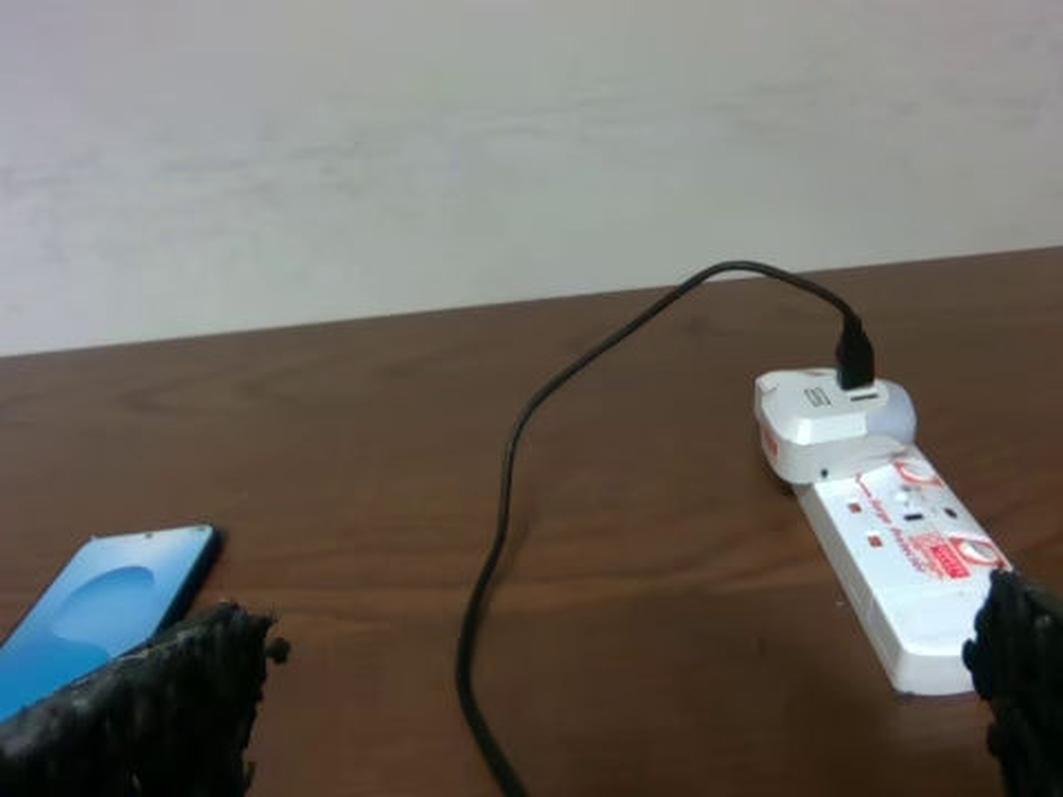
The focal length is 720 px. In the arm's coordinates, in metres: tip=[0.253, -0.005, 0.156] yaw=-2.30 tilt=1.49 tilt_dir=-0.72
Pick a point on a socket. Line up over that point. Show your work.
Socket: at (900, 556)
Going straight down, the gripper lands: below the picture
Offset right in the picture ≈ 0.110 m
Offset up in the picture ≈ 0.157 m
Picture right, in the arm's axes = (cos(yaw), sin(yaw)) = (cos(-2.30), sin(-2.30)) = (-0.666, -0.746)
Picture up, in the arm's axes = (-sin(yaw), cos(yaw)) = (0.746, -0.666)
Move = offset right * picture right + offset up * picture up = 0.110 * (-0.666, -0.746) + 0.157 * (0.746, -0.666) = (0.044, -0.187) m
Target = tip + move = (0.253, -0.005) + (0.044, -0.187) = (0.297, -0.192) m
Length of the move = sqrt(0.044^2 + (-0.187)^2) = 0.192 m
Lined up before moving (within 0.02 m)? 0.192 >= 0.02, so no
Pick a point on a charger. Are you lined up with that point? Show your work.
Charger: at (503, 510)
Going straight down, the gripper lands: below the picture
Offset right in the picture ≈ -0.061 m
Offset up in the picture ≈ 0.219 m
Picture right, in the arm's axes = (cos(yaw), sin(yaw)) = (cos(-2.30), sin(-2.30)) = (-0.666, -0.746)
Picture up, in the arm's axes = (-sin(yaw), cos(yaw)) = (0.746, -0.666)
Move = offset right * picture right + offset up * picture up = -0.061 * (-0.666, -0.746) + 0.219 * (0.746, -0.666) = (0.204, -0.100) m
Target = tip + move = (0.253, -0.005) + (0.204, -0.100) = (0.457, -0.105) m
Length of the move = sqrt(0.204^2 + (-0.100)^2) = 0.227 m
Lined up (within 0.02 m)? 0.227 >= 0.02, so no
